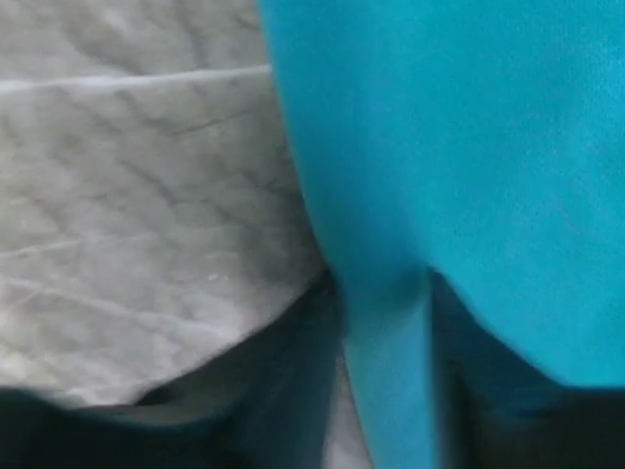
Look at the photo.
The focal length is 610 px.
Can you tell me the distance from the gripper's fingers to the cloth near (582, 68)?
The gap from the gripper tips to the cloth is around 6.8 cm.
